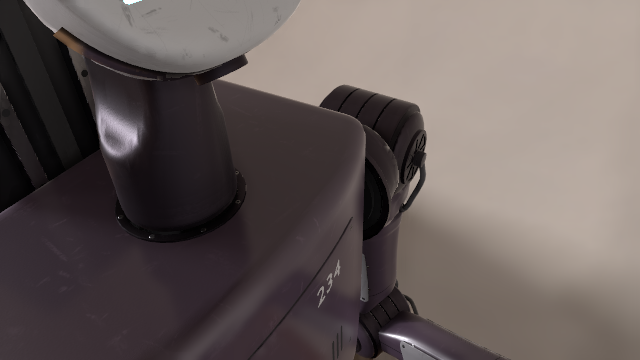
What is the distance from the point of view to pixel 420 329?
23.92 inches

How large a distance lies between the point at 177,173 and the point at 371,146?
20.6 centimetres

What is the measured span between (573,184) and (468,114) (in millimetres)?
167

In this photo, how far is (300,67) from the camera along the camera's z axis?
0.794 m

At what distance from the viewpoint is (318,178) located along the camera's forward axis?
12.66 inches

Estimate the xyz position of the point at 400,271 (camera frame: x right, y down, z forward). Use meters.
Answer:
(0.155, 0.176, 0.952)

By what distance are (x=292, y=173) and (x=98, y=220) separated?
122 millimetres

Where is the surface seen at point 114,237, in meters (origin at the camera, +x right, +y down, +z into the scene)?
(-0.119, 0.033, 0.286)

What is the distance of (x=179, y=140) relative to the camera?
0.249 meters

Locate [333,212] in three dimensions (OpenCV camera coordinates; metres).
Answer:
(0.009, 0.021, 0.316)

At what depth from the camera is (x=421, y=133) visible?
475 millimetres

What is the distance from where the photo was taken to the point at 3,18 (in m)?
0.295

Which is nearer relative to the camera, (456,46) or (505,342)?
(456,46)

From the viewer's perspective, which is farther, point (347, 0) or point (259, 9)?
point (347, 0)

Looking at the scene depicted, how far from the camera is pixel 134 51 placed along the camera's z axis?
0.164 meters

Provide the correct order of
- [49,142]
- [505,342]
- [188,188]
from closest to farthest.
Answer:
[188,188]
[49,142]
[505,342]

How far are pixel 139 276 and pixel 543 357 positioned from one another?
0.836m

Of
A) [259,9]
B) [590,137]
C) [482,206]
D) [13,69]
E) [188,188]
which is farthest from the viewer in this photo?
[482,206]

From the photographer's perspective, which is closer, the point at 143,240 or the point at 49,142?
the point at 143,240

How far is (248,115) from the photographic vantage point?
0.385m

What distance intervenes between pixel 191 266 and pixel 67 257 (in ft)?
0.235

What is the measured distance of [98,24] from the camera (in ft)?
0.503

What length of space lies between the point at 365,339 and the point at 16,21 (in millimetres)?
522
